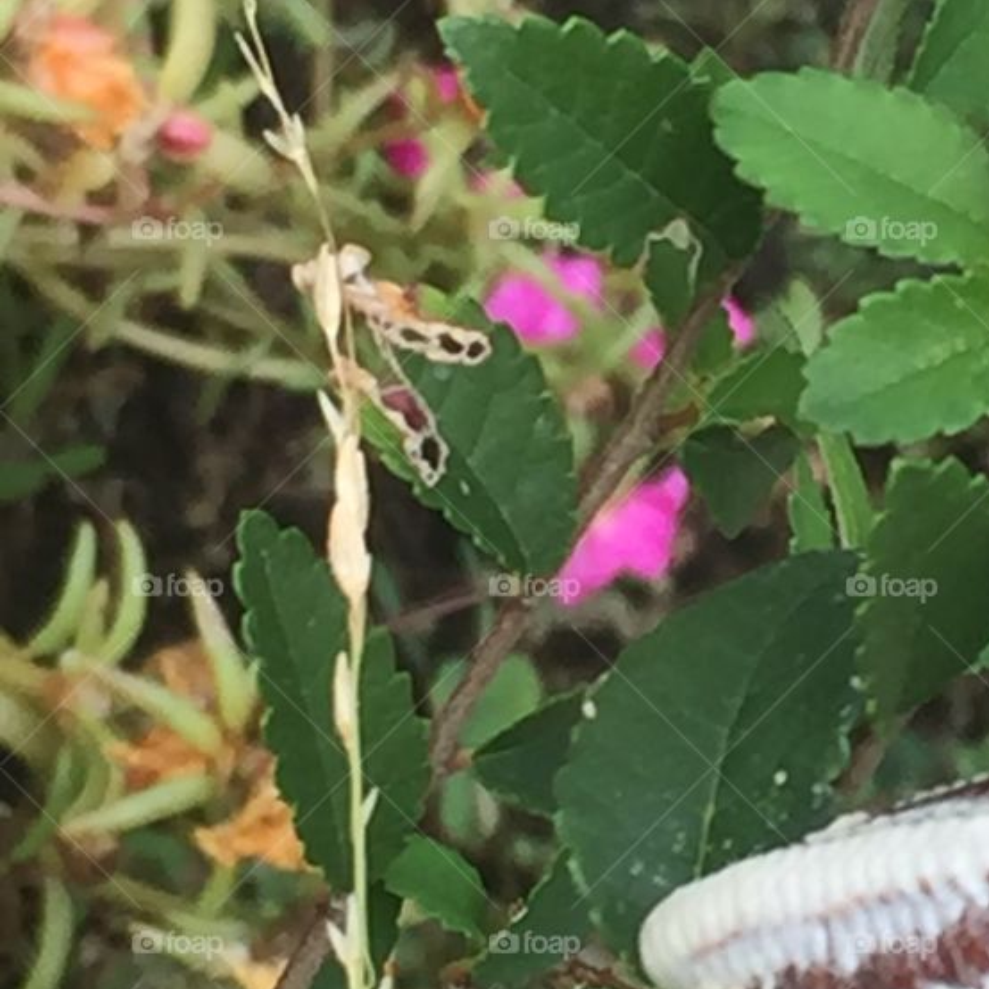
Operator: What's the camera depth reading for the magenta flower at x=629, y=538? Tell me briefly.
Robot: Roughly 320 mm.
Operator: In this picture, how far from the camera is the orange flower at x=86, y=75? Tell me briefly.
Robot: About 303 mm from the camera.
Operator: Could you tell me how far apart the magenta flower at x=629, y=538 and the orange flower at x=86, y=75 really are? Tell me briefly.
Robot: Looks like 67 mm.
